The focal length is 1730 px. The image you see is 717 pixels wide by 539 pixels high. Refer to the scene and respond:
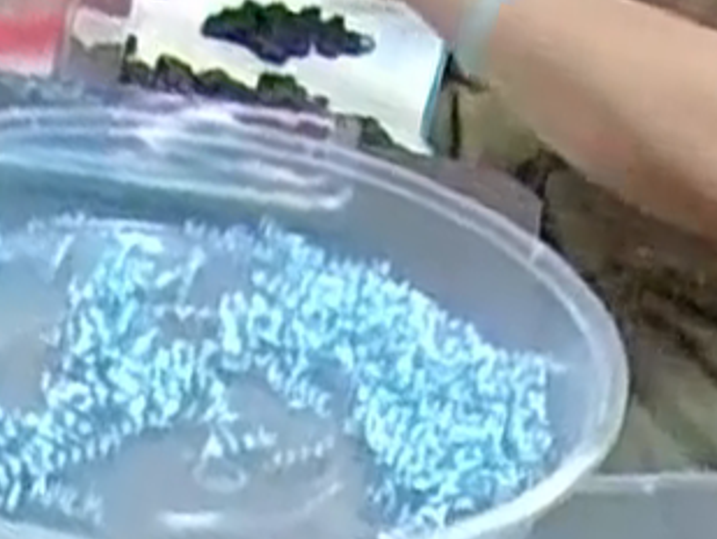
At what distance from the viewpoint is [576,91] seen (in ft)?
2.450

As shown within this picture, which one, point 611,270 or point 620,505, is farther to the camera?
point 611,270

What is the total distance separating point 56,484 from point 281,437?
6.4cm

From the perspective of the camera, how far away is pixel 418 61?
3.421 ft

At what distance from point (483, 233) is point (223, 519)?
0.492ft

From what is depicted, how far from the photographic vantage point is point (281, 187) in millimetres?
579

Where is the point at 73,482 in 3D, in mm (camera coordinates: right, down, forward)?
(-71, 53, 426)

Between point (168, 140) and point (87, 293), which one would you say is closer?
point (87, 293)

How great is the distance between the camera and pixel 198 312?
51.4 centimetres

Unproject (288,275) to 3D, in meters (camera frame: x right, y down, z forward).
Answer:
(-0.021, 0.002, 0.530)

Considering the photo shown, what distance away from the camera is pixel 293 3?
1110 mm

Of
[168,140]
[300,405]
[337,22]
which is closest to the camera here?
[300,405]

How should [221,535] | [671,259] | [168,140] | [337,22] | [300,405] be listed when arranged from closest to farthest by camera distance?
[221,535], [300,405], [168,140], [671,259], [337,22]

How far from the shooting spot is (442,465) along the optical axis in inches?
17.81

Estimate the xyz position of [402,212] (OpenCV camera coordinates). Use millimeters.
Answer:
(14, -18, 553)

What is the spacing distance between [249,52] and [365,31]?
0.282 feet

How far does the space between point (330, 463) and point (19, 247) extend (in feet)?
0.450

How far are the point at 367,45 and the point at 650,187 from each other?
0.311m

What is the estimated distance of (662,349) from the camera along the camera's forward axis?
3.032ft

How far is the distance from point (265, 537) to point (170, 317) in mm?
101

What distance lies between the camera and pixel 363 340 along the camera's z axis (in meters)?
0.499

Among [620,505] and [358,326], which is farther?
[620,505]

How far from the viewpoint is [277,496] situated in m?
0.441
